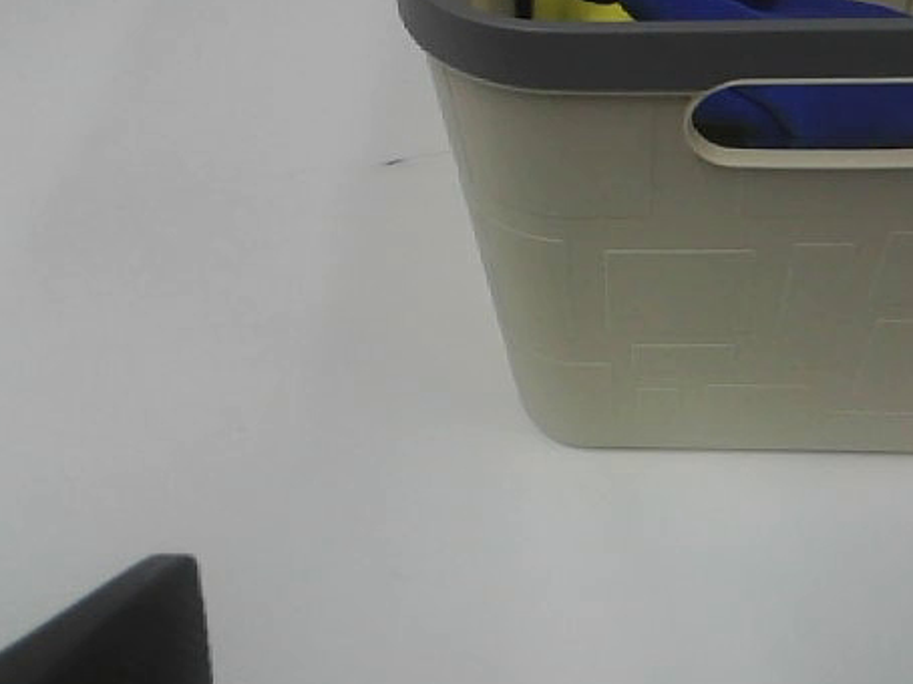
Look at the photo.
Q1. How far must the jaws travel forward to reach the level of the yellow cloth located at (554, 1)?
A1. 378 millimetres.

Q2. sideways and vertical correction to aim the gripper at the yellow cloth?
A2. 4 millimetres to the left, 60 millimetres up.

